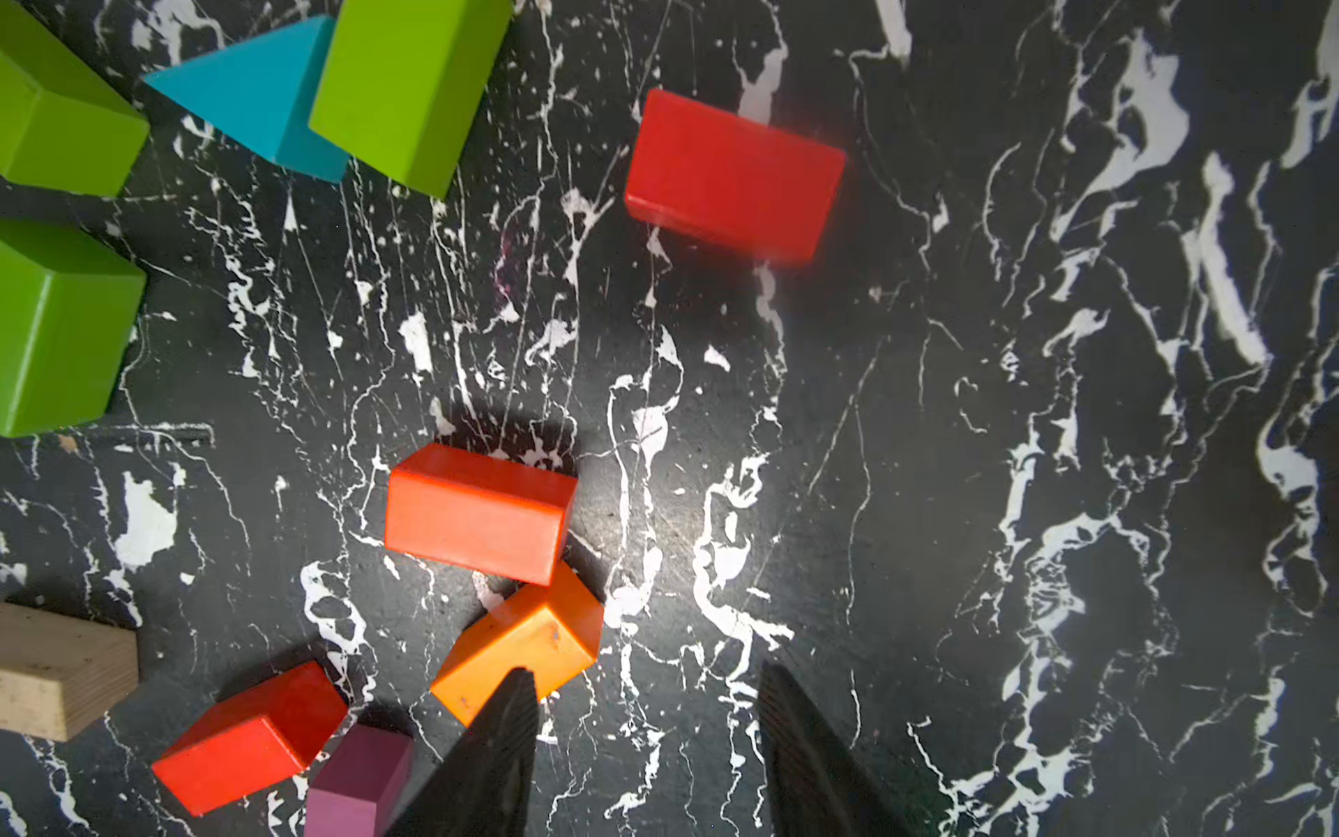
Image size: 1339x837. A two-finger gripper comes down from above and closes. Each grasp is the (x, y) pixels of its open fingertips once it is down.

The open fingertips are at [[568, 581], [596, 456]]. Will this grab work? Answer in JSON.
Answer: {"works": false, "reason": "blocked"}

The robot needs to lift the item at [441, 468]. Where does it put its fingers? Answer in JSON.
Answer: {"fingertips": [[388, 460], [603, 524]]}

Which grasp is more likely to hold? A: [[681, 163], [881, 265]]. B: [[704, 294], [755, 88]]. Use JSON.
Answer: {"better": "B", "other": "finger_hits_object"}

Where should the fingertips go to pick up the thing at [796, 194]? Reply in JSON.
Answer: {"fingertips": [[699, 278], [750, 101]]}

